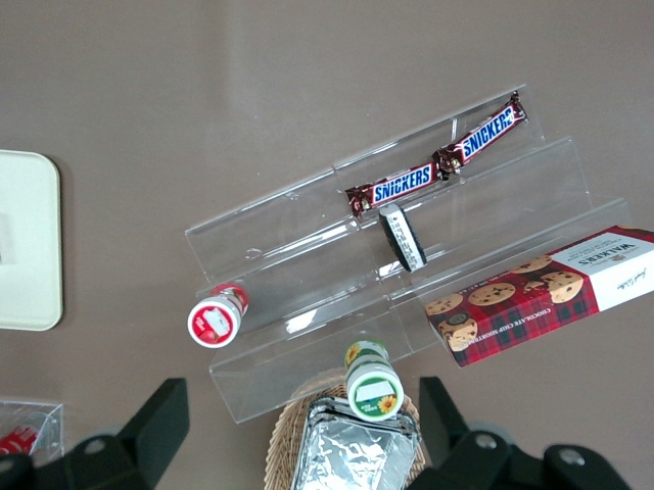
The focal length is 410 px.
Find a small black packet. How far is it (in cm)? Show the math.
Position in the image: (401, 238)
Endpoints: (386, 205), (417, 270)
Apparent span = √((417 - 386)² + (270 - 205)²) = 72 px
Physical span ≈ 8.4 cm
Distance = focal length · physical span / apparent span = 410 · 8.4 / 72 = 47.8 cm
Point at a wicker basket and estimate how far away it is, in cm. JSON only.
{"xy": [291, 440], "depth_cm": 58.4}
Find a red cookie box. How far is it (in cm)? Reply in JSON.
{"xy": [547, 296], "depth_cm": 36.9}
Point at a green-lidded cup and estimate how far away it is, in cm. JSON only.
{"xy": [370, 386], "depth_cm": 34.2}
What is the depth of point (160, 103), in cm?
55.1
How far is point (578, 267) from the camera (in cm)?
37.9
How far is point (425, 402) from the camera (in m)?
0.12
